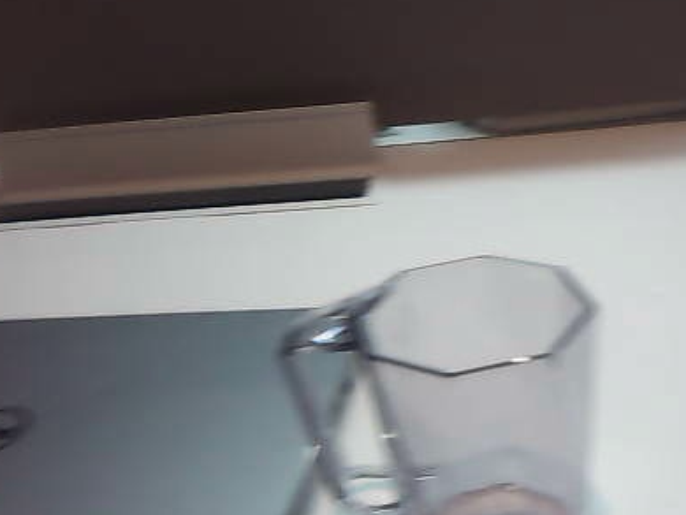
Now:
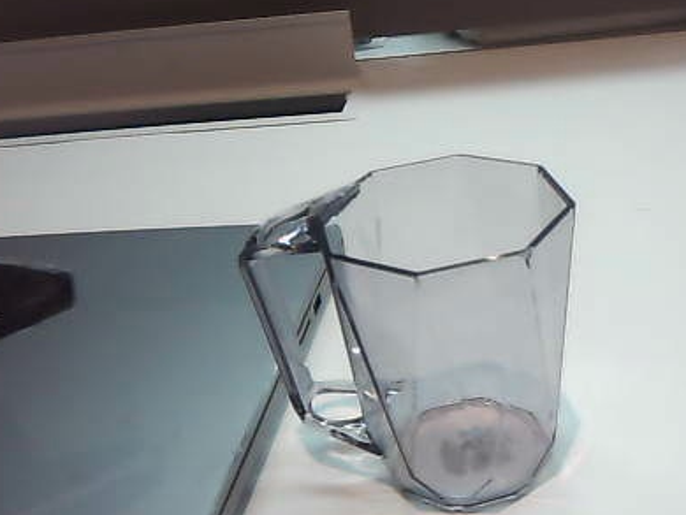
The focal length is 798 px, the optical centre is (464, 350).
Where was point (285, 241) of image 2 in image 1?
[323, 340]
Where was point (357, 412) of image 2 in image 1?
[391, 497]
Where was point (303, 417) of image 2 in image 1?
[339, 501]
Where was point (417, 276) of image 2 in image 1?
[449, 377]
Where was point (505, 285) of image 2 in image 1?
[532, 384]
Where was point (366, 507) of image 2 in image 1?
out of view
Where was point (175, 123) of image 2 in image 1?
[206, 207]
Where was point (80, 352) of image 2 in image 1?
[121, 434]
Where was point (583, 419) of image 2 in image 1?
[606, 504]
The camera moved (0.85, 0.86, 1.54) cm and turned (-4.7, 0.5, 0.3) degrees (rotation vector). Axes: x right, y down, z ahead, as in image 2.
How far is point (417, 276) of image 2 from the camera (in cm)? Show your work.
Match in image 1: (449, 377)
Lens distortion: small
With the camera's turn undone = (449, 377) rotated by (4.7, -0.5, -0.3) degrees = (442, 312)
Parallax in y = 312 - 276 = 36 px
Pixels from centre = 312 - 350 = -38 px
Depth = (focal length * move down - pixels from centre * move ahead) / parallax = (798 * 0.86 - (-38) * 1.54) / 36 = (686.28 - (-58.52)) / 36 = 744.8 / 36 = 20.7 cm
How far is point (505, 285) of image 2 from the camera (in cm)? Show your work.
Match in image 1: (532, 384)
Lens distortion: small
With the camera's turn undone = (532, 384) rotated by (4.7, -0.5, -0.3) degrees = (525, 318)
Parallax in y = 318 - 285 = 33 px
Pixels from centre = 318 - 350 = -32 px
Depth = (focal length * move down - pixels from centre * move ahead) / parallax = (798 * 0.86 - (-32) * 1.54) / 33 = (686.28 - (-49.28)) / 33 = 735.56 / 33 = 22.3 cm
